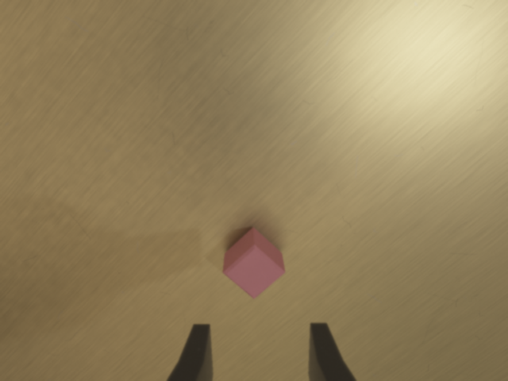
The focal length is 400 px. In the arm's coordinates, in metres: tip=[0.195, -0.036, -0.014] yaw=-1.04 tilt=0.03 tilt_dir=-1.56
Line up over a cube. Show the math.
Cube: at (253, 263)
Where the gripper would land: (255, 250)
Error right in the picture ≈ -0.001 m
Error up in the picture ≈ -0.008 m
Picture right, in the arm's axes = (cos(yaw), sin(yaw)) = (cos(-1.04), sin(-1.04)) = (0.506, -0.862)
Picture up, in the arm's axes = (-sin(yaw), cos(yaw)) = (0.862, 0.506)
Move = error right × picture right + error up × picture up = -0.001 × (0.506, -0.862) + (-0.008) × (0.862, 0.506) = (-0.007, -0.003) m
Target = tip + move = (0.195, -0.036) + (-0.007, -0.003) = (0.188, -0.039) m
Distance to move = √((-0.007)² + (-0.003)²) = 0.008 m
Lined up already (within 0.02 m)? 0.008 < 0.02, so yes
